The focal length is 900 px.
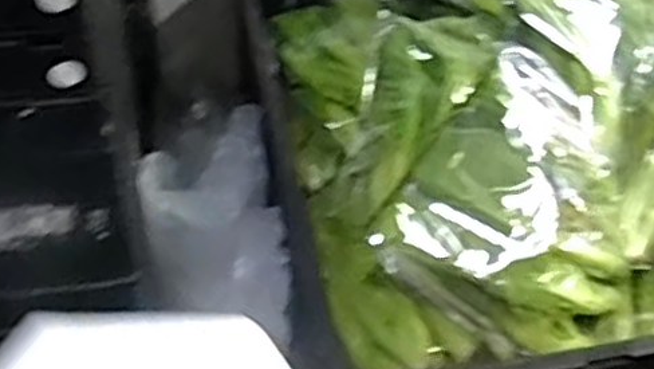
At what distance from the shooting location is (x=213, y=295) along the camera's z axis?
82.6 cm

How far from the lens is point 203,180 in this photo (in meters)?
0.853

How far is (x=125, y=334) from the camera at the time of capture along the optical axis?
0.997ft

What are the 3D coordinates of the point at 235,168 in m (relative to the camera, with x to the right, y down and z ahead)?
(-0.087, -0.016, 0.867)

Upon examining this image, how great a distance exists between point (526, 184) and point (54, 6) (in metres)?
0.358

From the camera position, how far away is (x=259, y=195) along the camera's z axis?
88.1cm

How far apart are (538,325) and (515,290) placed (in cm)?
4.7

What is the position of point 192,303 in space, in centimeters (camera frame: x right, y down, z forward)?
(-11.9, 10.5, 81.5)

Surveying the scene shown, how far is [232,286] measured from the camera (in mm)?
838

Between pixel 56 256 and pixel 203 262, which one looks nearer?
pixel 56 256

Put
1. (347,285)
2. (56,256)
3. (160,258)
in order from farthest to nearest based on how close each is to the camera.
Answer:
1. (160,258)
2. (347,285)
3. (56,256)

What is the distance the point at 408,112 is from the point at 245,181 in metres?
0.180

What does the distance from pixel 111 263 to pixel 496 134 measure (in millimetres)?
286

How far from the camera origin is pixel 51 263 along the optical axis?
1.930 feet

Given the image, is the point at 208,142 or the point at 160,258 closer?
the point at 160,258

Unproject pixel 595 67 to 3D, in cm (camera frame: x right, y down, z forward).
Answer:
(23.6, -10.2, 77.8)

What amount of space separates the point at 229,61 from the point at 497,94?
49.5cm

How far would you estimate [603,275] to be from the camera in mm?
695

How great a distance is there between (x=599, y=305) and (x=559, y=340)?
0.041m

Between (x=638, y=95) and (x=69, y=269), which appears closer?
(x=69, y=269)

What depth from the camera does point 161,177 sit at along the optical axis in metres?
0.832

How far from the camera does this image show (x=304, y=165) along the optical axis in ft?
3.269

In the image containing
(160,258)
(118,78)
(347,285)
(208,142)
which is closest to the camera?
(118,78)
